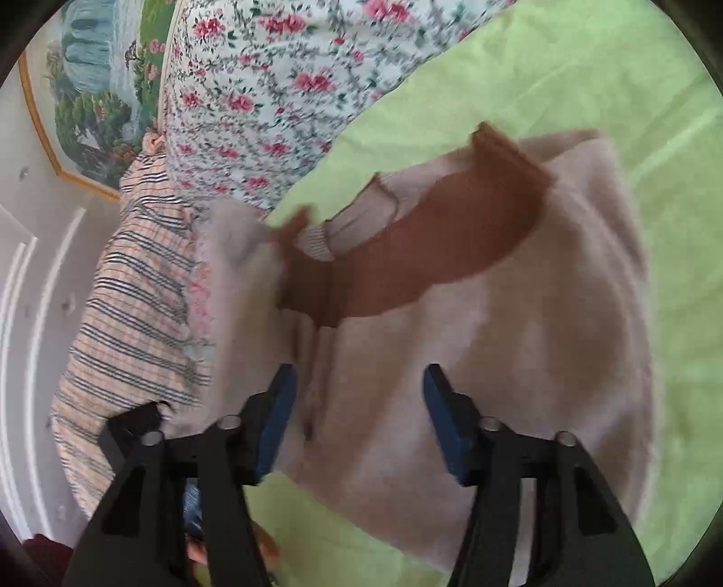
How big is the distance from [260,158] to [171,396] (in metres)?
0.61

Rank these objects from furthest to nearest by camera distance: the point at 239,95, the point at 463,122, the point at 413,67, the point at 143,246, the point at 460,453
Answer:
the point at 143,246 > the point at 239,95 > the point at 413,67 > the point at 463,122 > the point at 460,453

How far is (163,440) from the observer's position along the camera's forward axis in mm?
61

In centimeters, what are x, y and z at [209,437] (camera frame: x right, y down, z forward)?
(-4.5, 4.2, 6.8)

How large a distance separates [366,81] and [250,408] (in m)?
0.38

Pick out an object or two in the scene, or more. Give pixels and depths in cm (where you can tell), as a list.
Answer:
- gold-framed landscape painting [94,86]
- beige sweater [497,352]
- light green sheet [588,68]
- white panelled door [26,361]
- plaid blanket [130,289]: 56.1 cm

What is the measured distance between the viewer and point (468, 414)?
0.08 metres

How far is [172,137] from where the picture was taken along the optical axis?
16.54 inches

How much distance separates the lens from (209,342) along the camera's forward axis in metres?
0.66

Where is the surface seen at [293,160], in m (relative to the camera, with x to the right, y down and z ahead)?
(-0.114, -0.244, 0.438)

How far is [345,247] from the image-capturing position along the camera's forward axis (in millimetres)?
253

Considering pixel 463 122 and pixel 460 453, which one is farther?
pixel 463 122

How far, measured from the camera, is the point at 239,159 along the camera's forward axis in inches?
17.80

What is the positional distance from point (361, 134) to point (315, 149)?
0.449 ft

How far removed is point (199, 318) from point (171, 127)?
18.89 inches

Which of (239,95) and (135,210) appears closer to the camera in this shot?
(239,95)

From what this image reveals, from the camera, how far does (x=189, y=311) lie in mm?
671

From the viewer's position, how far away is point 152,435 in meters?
0.06
